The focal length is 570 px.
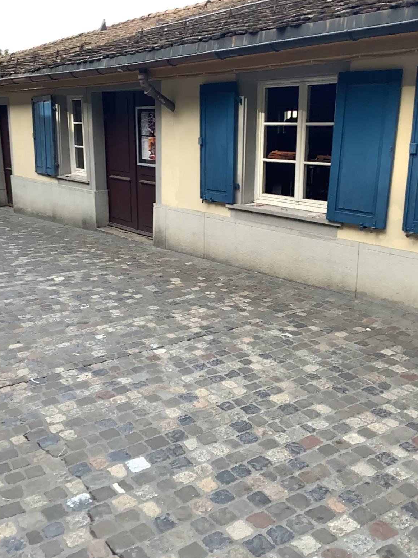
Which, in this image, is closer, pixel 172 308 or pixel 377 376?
pixel 377 376

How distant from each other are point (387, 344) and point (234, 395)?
1376 mm

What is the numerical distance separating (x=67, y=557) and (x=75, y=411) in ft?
3.56

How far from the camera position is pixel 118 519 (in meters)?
2.34

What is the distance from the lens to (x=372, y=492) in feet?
8.33

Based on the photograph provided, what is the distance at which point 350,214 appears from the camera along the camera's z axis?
4.87m

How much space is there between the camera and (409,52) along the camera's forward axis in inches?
158

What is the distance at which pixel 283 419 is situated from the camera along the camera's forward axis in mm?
3116

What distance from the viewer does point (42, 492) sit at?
8.16 feet

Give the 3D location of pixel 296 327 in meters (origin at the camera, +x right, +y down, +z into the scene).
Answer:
(0.67, 0.38, 4.46)

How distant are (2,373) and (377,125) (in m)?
3.34

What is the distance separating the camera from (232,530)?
7.54ft

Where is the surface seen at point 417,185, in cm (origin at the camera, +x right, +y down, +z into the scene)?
(159, -72, 437)

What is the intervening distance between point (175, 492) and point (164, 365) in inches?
51.6

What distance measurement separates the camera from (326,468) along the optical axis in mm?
2702

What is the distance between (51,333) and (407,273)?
281cm

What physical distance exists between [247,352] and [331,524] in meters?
1.74

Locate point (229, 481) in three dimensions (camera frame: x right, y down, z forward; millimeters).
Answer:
(88, 898, 2594)

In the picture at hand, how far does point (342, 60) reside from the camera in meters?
4.74
